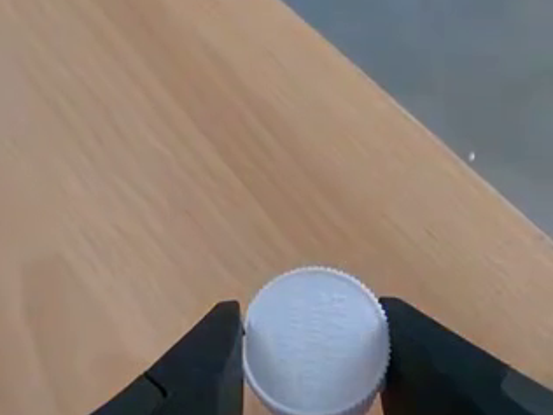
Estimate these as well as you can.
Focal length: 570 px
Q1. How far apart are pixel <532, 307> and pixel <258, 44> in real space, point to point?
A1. Approximately 12.4 cm.

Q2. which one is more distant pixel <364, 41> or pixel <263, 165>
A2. Pixel <364, 41>.

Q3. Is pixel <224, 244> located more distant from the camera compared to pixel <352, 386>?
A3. Yep.

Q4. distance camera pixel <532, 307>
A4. Approximately 16.6 cm.

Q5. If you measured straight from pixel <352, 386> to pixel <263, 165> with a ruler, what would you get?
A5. Approximately 10.2 cm.

